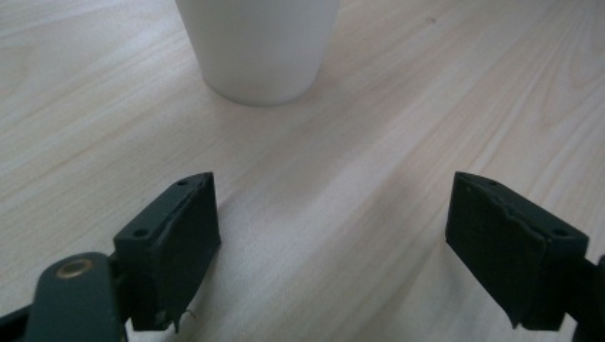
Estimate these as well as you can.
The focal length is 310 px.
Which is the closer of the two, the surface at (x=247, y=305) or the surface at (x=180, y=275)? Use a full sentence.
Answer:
Between the surface at (x=180, y=275) and the surface at (x=247, y=305), the nearer to the camera turns out to be the surface at (x=180, y=275).
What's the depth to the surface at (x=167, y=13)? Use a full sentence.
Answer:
Relative to the camera, the surface at (x=167, y=13) sits at a depth of 15 cm.
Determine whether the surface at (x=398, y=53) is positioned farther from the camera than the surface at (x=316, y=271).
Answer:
Yes
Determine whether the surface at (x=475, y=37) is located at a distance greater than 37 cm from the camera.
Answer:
No
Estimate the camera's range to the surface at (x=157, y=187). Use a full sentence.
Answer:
Looking through the camera, the surface at (x=157, y=187) is about 11 cm away.
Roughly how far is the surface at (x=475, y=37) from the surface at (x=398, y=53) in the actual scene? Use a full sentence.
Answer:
The distance from the surface at (x=475, y=37) to the surface at (x=398, y=53) is 5 cm.
